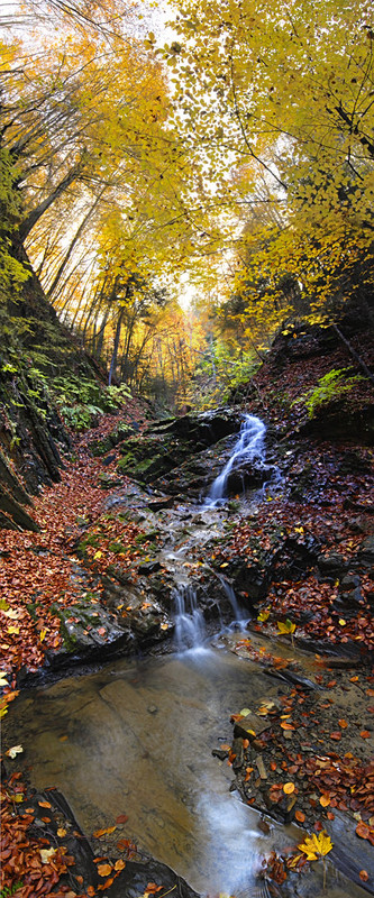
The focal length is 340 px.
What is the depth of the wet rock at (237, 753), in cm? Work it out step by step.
Edge pixels: (238, 737), (236, 769)
Actual span ≈ 31.6 cm
Apparent span = √((238 - 236)² + (769 - 737)²) = 32 px
Depth = focal length · actual span / apparent span = 340 · 31.6 / 32 = 335.8 cm
